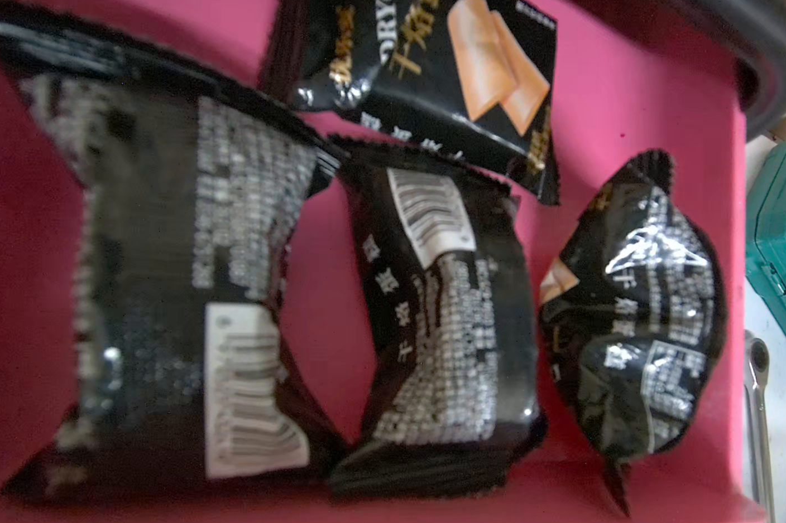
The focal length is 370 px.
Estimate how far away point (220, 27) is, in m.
0.082
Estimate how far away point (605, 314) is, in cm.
8.7
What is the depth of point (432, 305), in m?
0.073
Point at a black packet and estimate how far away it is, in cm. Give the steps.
Position in the image: (388, 42)
Edge pixels: (282, 0), (550, 102)
Span in pixels = √((550 − 282)² + (102 − 0)²) = 287 px
Actual span ≈ 6.9 cm
Distance = focal length × actual span / span in pixels = 370 × 6.9 / 287 = 8.9 cm
